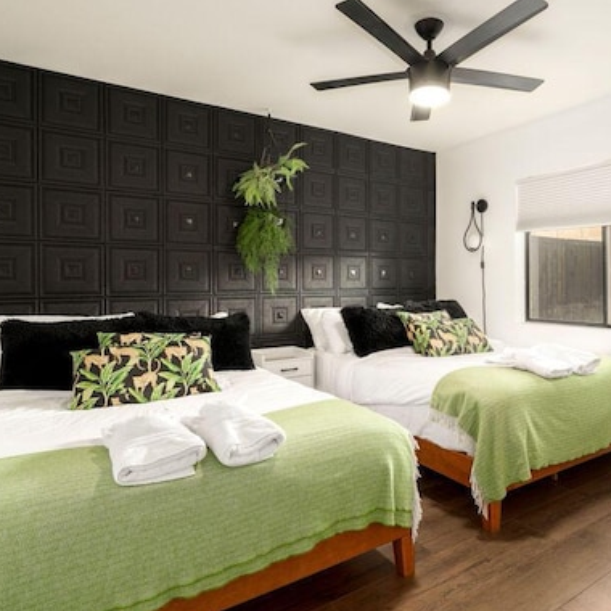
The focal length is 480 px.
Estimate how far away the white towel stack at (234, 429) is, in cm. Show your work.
Edge pixels: (209, 402), (264, 461)
Real size ≈ 27.2 cm
Size in pixels = sqrt((264 - 209)^2 + (461 - 402)^2) = 81 px
Distance = focal length * real size / size in pixels = 480 * 27.2 / 81 = 161.2 cm
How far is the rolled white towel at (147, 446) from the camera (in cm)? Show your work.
Edge pixels: (102, 444), (205, 445)
Real size ≈ 32.2 cm
Size in pixels = sqrt((205 - 102)^2 + (445 - 444)^2) = 103 px
Distance = focal length * real size / size in pixels = 480 * 32.2 / 103 = 150.1 cm
